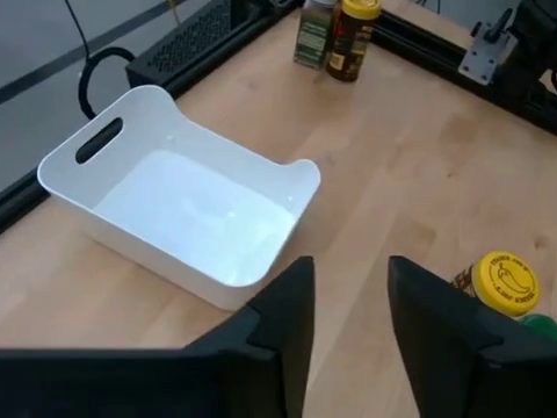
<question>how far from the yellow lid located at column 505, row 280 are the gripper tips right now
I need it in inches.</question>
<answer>8.5</answer>
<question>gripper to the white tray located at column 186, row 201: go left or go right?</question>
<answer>left</answer>
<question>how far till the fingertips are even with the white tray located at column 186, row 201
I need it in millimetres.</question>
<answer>263</answer>
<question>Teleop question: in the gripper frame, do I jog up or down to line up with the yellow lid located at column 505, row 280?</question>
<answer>down</answer>
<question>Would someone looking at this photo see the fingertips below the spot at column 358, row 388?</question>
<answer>no</answer>
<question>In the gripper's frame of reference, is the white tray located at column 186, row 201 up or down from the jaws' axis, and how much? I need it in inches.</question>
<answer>2.5 down</answer>
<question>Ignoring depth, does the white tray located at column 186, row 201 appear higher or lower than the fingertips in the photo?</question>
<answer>higher</answer>
